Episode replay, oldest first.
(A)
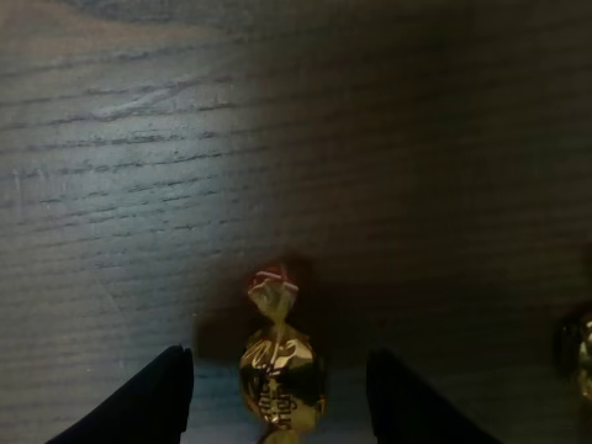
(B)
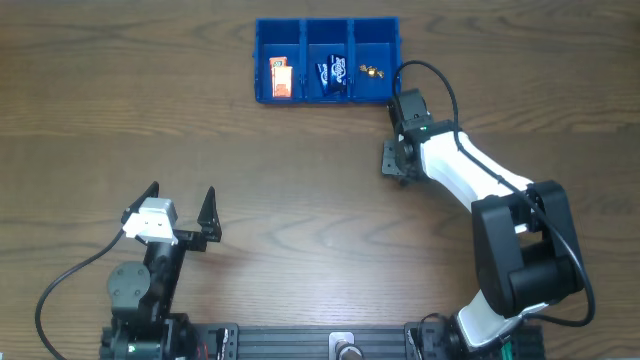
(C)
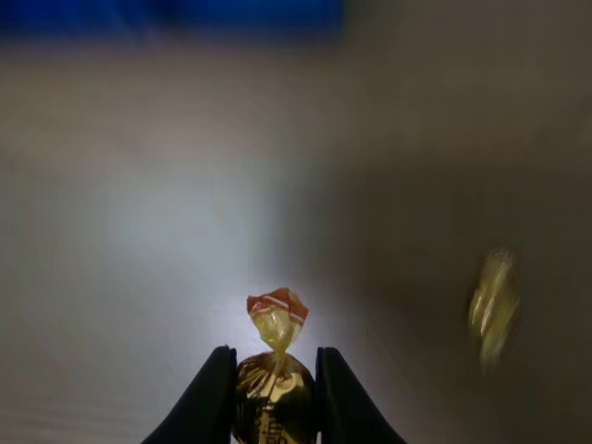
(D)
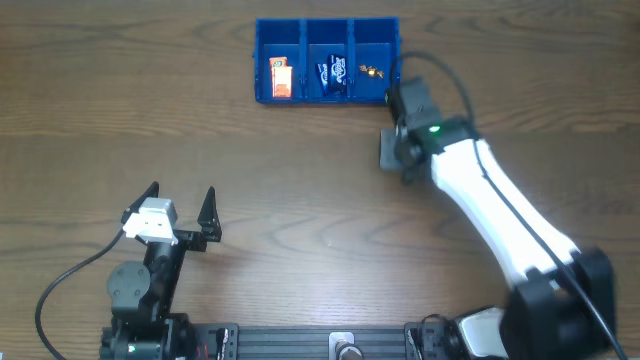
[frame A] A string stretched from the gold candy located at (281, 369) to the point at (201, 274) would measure 3cm.
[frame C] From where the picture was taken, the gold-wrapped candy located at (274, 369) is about 9cm away.
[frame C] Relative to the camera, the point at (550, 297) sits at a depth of 22cm.
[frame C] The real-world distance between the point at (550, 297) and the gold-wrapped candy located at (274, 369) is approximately 19cm.
